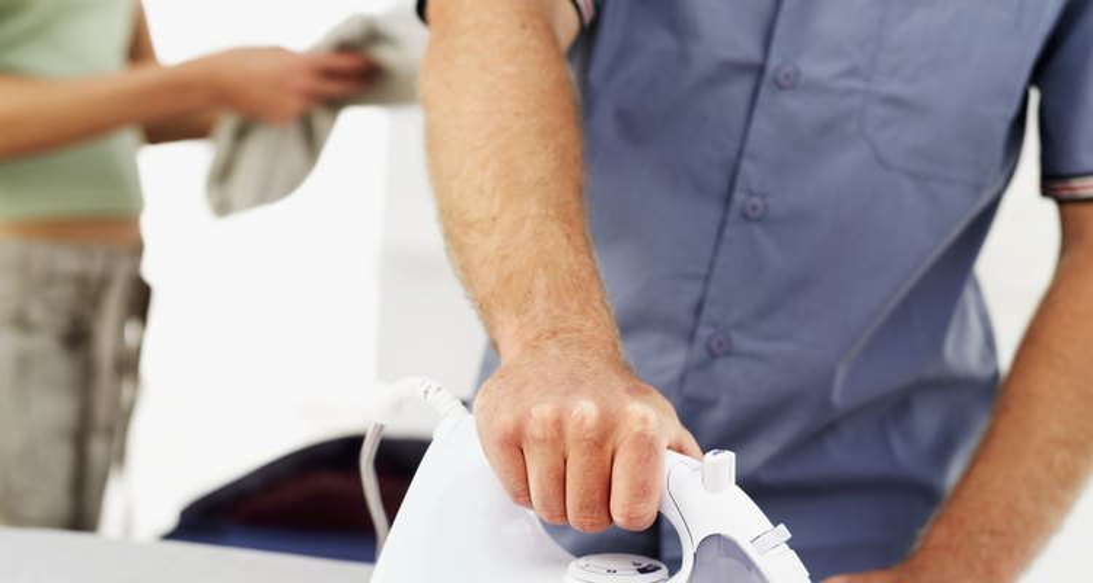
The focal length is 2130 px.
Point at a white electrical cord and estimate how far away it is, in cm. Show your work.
Position in the image: (376, 433)
Edge pixels: (376, 557), (426, 379)
Apparent span = √((426 - 376)² + (557 - 379)²) = 185 px
True span ≈ 11.3 cm
Depth = focal length × true span / apparent span = 2130 × 11.3 / 185 = 130.1 cm
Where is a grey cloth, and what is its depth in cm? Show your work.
Position in the image: (305, 139)
Edge pixels: (210, 204), (420, 22)
Apparent span = √((420 - 210)² + (204 - 22)²) = 278 px
True span ≈ 30.7 cm
Depth = focal length × true span / apparent span = 2130 × 30.7 / 278 = 235.2 cm
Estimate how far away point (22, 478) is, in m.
2.239
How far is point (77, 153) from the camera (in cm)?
223.5
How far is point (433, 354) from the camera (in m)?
2.978
